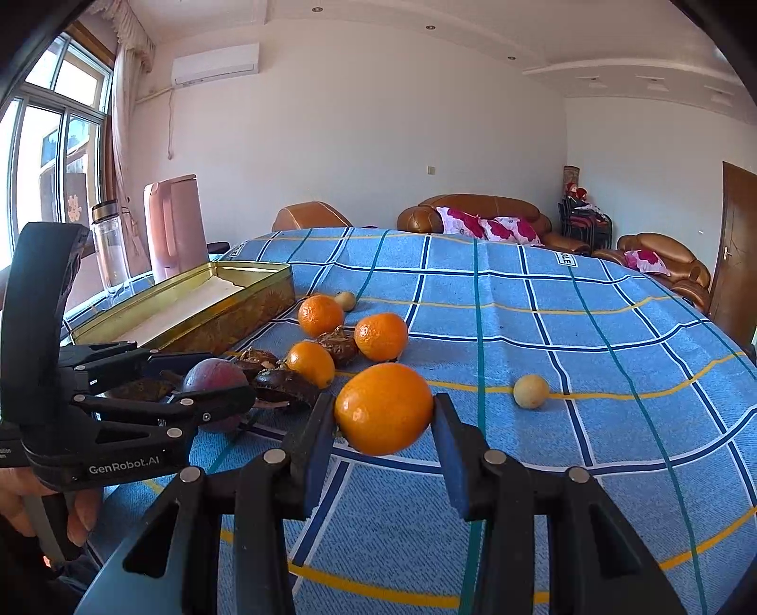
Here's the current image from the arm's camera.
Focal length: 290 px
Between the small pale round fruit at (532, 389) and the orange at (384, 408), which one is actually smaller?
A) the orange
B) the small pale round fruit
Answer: B
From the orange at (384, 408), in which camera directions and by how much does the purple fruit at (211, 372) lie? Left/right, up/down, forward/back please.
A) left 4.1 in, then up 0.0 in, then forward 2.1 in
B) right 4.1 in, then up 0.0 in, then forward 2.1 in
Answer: A
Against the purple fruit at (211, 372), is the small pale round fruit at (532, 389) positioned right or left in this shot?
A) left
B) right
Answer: B
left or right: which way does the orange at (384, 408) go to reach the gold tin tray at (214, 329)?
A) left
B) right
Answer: A
